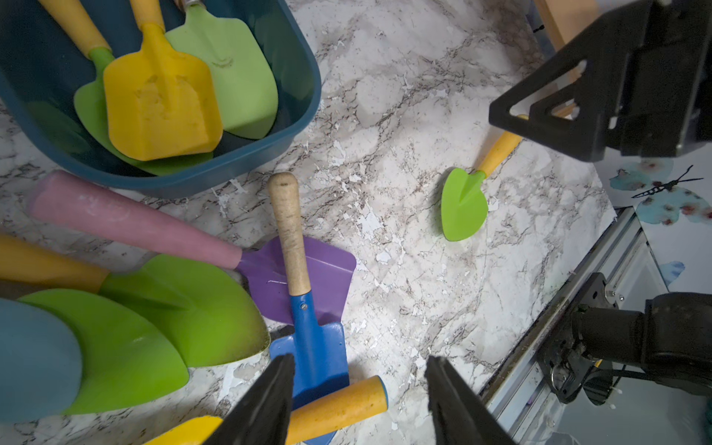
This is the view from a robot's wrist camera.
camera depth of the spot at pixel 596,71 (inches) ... 4.4
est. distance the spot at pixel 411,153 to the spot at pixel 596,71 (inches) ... 7.6
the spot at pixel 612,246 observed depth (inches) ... 17.8
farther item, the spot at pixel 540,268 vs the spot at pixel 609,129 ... spot at pixel 540,268
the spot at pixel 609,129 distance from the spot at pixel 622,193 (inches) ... 22.4
